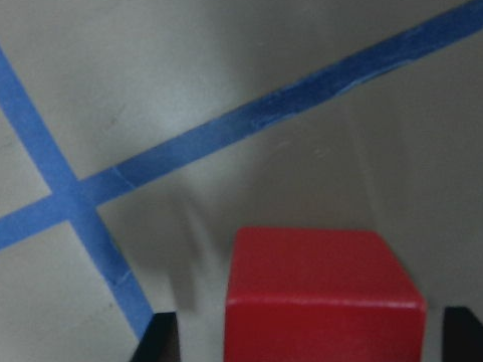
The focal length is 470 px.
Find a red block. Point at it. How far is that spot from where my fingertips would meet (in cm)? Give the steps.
Where the fingertips would meet: pixel (307, 322), depth ≈ 16.0 cm
Red block: pixel (325, 310), depth ≈ 11.3 cm
Ahead = object depth - fingertip depth = 11.3 - 16.0 = -4.7 cm
Right of the fingertips ≈ 0.1 cm
Down from the fingertips ≈ -2.0 cm
Total distance = sqrt(ahead^2 + right^2 + down^2) = sqrt((-4.7)^2 + 0.1^2 + (-2.0)^2) = 5.1 cm
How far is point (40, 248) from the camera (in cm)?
15.7
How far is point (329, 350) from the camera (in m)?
0.115
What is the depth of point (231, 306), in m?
0.112
